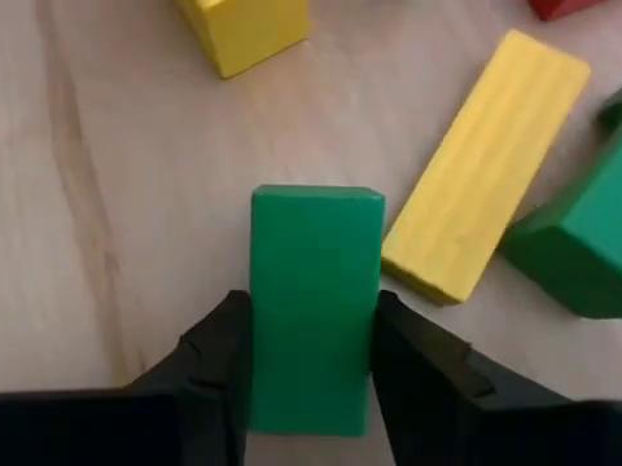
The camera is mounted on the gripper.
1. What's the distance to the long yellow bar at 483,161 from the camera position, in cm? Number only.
11
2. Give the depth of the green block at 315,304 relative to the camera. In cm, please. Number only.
9
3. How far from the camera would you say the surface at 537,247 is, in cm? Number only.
10
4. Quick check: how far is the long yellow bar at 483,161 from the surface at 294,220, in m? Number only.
0.05
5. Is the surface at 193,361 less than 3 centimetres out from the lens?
Nope
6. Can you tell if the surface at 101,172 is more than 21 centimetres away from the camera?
Nope
